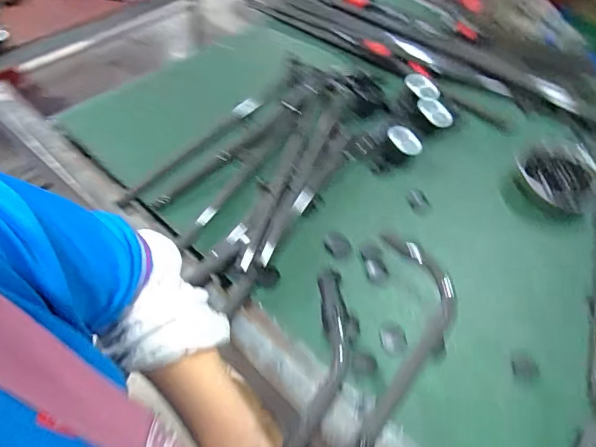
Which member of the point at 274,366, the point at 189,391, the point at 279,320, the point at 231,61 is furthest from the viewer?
the point at 231,61

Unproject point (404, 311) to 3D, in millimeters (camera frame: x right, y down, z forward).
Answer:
(156, 129, 661)

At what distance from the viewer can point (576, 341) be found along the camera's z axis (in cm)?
71.4

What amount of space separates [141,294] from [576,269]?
727mm

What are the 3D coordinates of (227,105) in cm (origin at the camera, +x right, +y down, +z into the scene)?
(-14.7, -24.4, 93.7)

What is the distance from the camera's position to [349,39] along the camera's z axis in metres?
1.098

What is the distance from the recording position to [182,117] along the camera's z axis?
925 mm

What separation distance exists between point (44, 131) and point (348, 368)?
67.4cm

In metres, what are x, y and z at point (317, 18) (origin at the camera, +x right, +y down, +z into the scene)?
(0.048, -0.506, 1.115)

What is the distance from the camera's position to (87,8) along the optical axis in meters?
1.478

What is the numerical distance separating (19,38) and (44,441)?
154.5cm

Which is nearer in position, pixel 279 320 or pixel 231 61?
pixel 279 320

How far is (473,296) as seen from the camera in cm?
80.2

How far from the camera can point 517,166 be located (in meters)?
0.843

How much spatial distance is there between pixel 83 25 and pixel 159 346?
1.423m

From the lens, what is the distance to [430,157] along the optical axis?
880 millimetres

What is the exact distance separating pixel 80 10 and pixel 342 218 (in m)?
1.257

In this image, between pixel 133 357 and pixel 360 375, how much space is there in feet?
1.054

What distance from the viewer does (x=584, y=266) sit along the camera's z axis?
0.778 meters

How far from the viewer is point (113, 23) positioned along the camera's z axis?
4.797ft

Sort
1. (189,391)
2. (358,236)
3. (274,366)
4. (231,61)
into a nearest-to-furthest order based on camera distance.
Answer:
(189,391) → (274,366) → (358,236) → (231,61)

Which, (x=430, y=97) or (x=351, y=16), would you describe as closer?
(x=430, y=97)

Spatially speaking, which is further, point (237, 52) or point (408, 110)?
point (237, 52)
